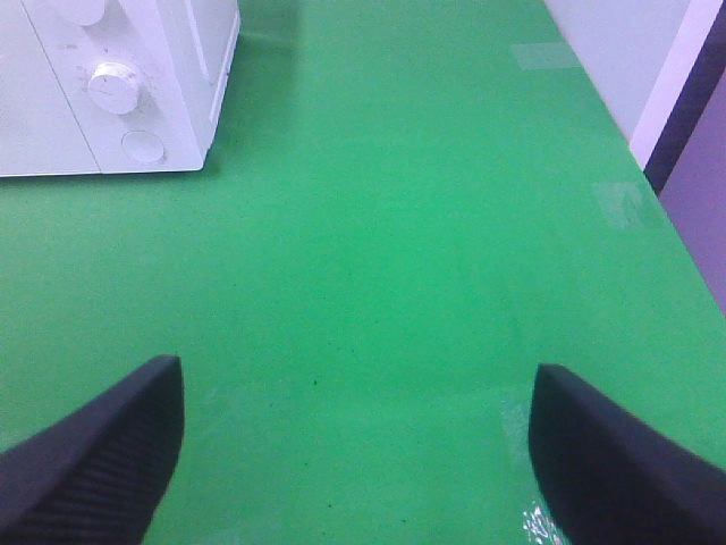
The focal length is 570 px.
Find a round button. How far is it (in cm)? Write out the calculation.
Position in the image: (143, 145)
Opposite edges: (123, 147), (162, 147)
Apparent size = 162 - 123 = 39 px
Real size: about 3.4 cm
Distance from the camera = focal length * real size / apparent size = 570 * 3.4 / 39 = 49.7 cm
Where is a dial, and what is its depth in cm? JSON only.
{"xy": [117, 86], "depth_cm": 43.3}
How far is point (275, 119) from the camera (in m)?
0.60
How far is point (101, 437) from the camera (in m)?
0.08
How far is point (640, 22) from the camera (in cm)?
55.1
